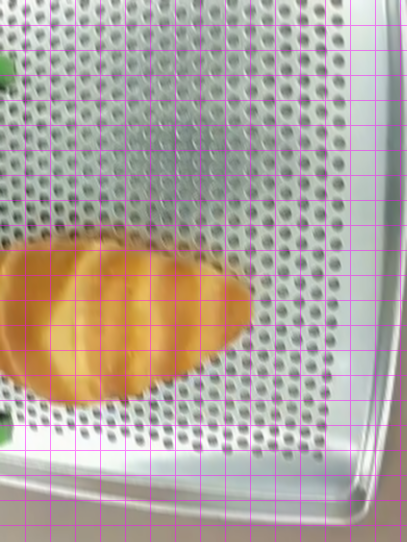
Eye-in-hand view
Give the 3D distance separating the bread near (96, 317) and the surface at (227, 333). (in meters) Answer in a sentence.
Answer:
Taking depth into account, the bread near (96, 317) and the surface at (227, 333) are 0.049 m apart.
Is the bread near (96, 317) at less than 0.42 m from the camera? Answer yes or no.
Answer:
Yes
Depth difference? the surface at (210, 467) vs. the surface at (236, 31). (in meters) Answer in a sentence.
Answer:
The distance from the camera to the surface at (210, 467) exceeds that to the surface at (236, 31) by 0.045 m.
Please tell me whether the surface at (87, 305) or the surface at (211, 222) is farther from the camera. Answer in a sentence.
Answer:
Between the surface at (87, 305) and the surface at (211, 222), the more distant from the lens is the surface at (211, 222).
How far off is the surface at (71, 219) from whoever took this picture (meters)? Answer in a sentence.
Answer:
The surface at (71, 219) sits 0.239 m from the camera.
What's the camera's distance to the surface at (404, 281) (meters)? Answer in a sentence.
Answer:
In this image, the depth of the surface at (404, 281) is roughly 0.210 m.
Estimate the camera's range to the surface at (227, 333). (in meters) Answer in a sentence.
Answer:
The surface at (227, 333) sits 0.208 m from the camera.
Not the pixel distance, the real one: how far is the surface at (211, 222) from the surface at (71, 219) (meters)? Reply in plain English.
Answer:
Straight-line distance, the surface at (211, 222) to the surface at (71, 219): 0.062 m.
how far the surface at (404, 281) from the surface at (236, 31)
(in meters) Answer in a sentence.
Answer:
The real-world distance between the surface at (404, 281) and the surface at (236, 31) is approximately 0.119 m.
